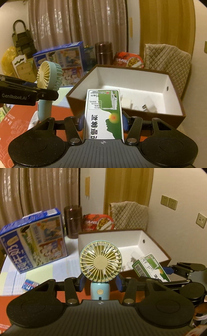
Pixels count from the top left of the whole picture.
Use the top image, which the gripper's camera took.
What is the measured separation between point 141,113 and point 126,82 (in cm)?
26.1

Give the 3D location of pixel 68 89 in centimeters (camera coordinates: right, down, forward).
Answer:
(-18.8, 0.0, 50.5)

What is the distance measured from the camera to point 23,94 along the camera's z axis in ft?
0.304

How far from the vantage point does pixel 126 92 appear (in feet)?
1.479

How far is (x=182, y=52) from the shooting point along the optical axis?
1.619ft

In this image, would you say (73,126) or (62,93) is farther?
(62,93)

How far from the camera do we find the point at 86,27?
1.275m

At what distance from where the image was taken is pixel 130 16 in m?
0.841

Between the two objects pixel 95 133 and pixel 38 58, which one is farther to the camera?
pixel 38 58

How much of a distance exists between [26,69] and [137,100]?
137.2cm

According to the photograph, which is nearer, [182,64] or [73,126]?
[73,126]

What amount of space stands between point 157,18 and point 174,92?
53.4 centimetres

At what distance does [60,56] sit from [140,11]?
1.879ft

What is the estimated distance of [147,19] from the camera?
47.0cm

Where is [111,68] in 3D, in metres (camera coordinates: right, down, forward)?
(0.039, -0.095, 0.434)

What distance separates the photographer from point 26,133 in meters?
0.051

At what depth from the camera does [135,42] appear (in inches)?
29.97

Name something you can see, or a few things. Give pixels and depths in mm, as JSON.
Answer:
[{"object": "brown box", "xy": [129, 72], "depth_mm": 416}, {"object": "green carton", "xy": [103, 116], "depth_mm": 118}]
